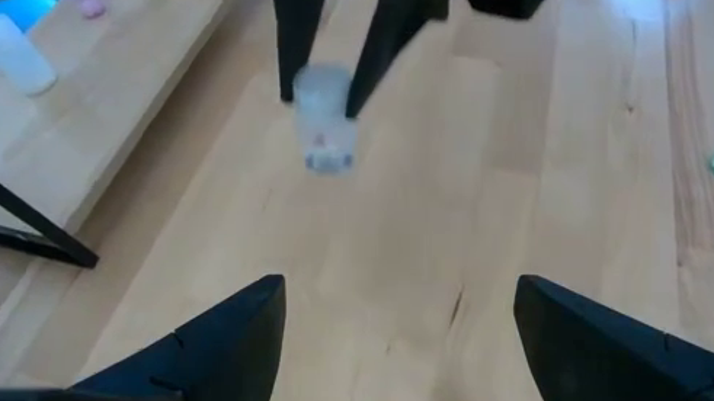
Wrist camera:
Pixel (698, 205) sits 341 millimeters from the camera.
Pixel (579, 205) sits 351 millimeters from the camera.
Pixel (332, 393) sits 292 millimeters from the camera.
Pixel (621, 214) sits 343 millimeters from the camera.
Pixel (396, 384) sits 291 millimeters from the camera.
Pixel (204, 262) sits 359 millimeters from the camera.
